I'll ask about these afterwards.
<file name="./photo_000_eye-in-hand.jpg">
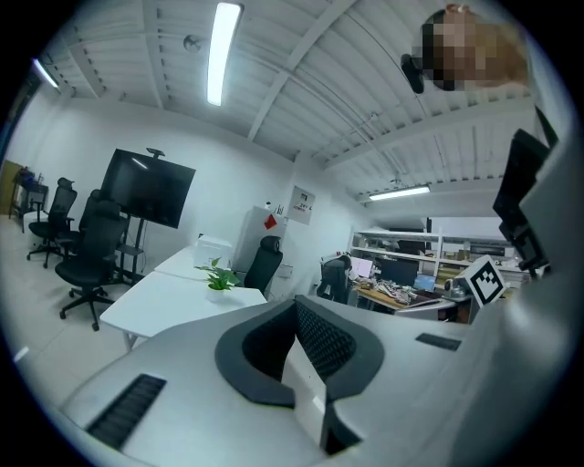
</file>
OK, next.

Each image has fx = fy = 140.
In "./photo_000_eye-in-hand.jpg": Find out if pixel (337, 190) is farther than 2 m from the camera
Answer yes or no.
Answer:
yes
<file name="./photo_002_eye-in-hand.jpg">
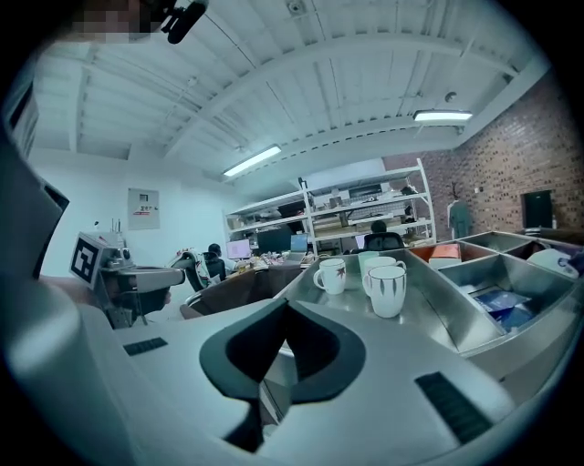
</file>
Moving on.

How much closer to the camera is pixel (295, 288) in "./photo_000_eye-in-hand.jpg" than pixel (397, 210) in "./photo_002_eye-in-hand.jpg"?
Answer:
0.47 m
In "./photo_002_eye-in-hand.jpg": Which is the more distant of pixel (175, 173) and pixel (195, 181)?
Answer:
pixel (195, 181)
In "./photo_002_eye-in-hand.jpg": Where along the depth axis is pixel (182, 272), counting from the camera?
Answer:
0.19 m
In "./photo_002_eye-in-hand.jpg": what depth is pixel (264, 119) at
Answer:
1.69 m
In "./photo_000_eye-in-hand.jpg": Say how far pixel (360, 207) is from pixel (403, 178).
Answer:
1.49 m
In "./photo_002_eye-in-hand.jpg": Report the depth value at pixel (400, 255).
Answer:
0.40 m
